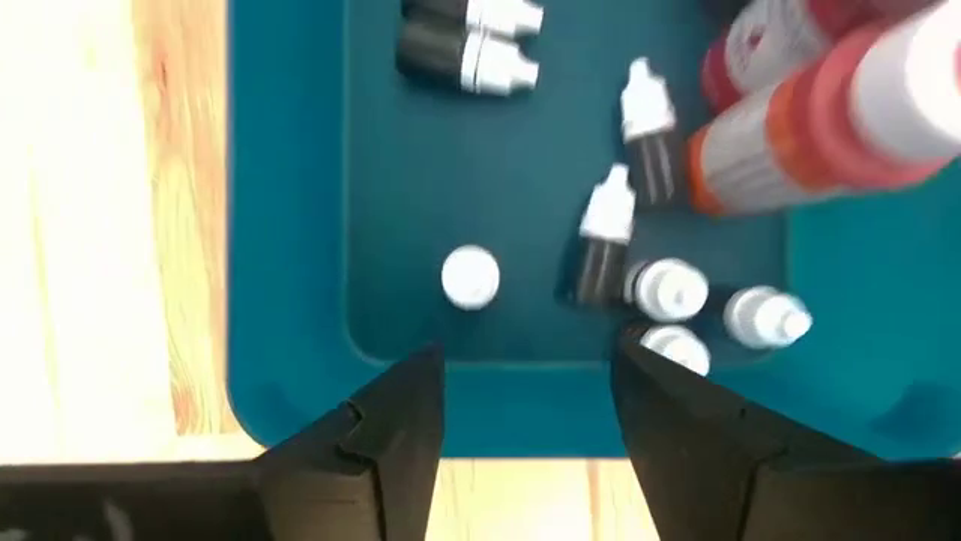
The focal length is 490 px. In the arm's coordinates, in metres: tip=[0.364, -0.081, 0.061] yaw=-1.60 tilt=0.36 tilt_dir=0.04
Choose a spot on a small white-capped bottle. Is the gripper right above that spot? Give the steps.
Small white-capped bottle: at (665, 286)
Spot straight below the gripper: (515, 323)
Error right in the image ≈ 0.042 m
Error up in the image ≈ 0.015 m
Image right, in the arm's axes = (cos(yaw), sin(yaw)) = (cos(-1.60), sin(-1.60)) = (-0.029, -1.000)
Image up, in the arm's axes = (-sin(yaw), cos(yaw)) = (1.000, -0.029)
Move = error right × image right + error up × image up = 0.042 × (-0.029, -1.000) + 0.015 × (1.000, -0.029) = (0.014, -0.042) m
Target = tip + move = (0.364, -0.081) + (0.014, -0.042) = (0.378, -0.123) m
Length of the move = √(0.014² + (-0.042)²) = 0.044 m
Lined up (within 0.02 m)? 0.044 ≥ 0.02, so no
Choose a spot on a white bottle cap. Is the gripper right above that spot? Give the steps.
White bottle cap: at (769, 320)
Spot straight below the gripper: (515, 323)
Error right in the image ≈ 0.072 m
Error up in the image ≈ 0.006 m
Image right, in the arm's axes = (cos(yaw), sin(yaw)) = (cos(-1.60), sin(-1.60)) = (-0.029, -1.000)
Image up, in the arm's axes = (-sin(yaw), cos(yaw)) = (1.000, -0.029)
Move = error right × image right + error up × image up = 0.072 × (-0.029, -1.000) + 0.006 × (1.000, -0.029) = (0.004, -0.072) m
Target = tip + move = (0.364, -0.081) + (0.004, -0.072) = (0.368, -0.153) m
Length of the move = √(0.004² + (-0.072)²) = 0.072 m
Lined up (within 0.02 m)? 0.072 ≥ 0.02, so no
